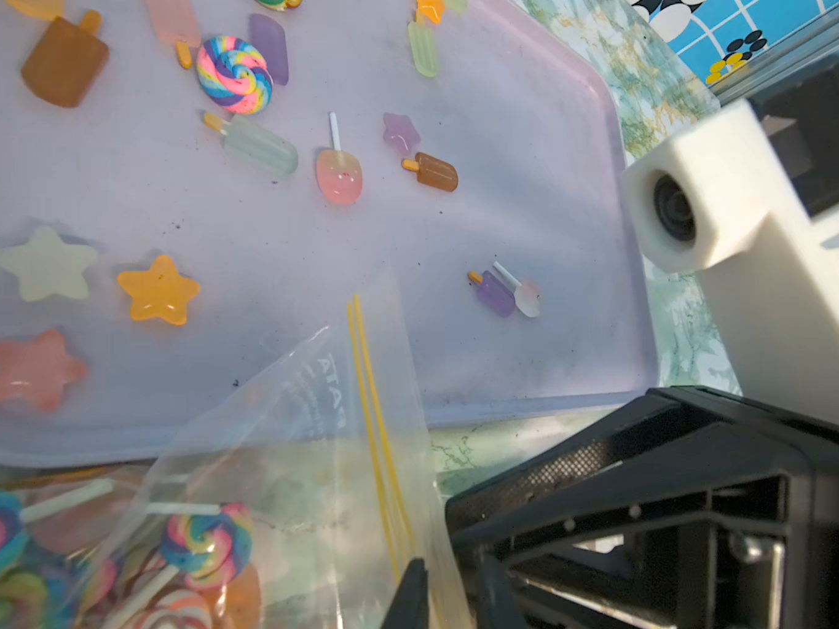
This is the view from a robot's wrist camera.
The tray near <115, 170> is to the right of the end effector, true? No.
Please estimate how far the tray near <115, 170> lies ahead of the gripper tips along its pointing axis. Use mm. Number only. 90
